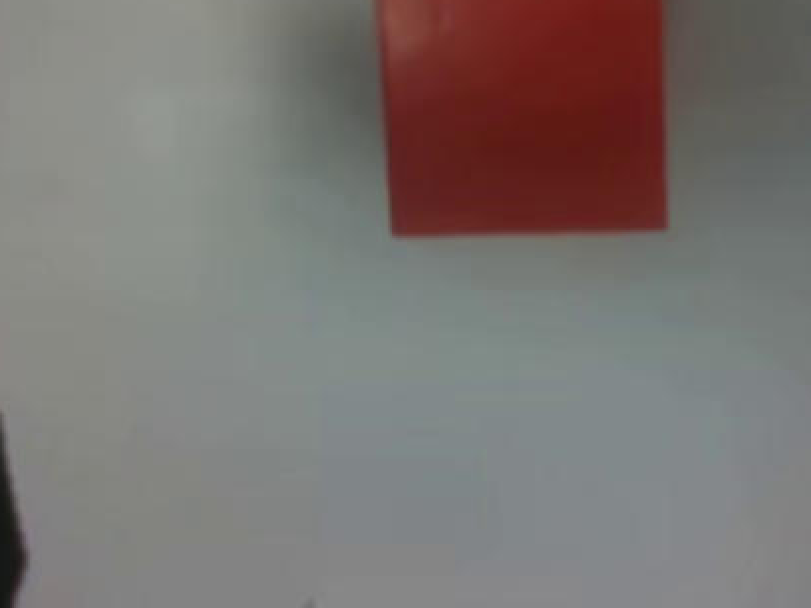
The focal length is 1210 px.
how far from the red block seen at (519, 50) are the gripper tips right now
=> Approximately 71 mm.
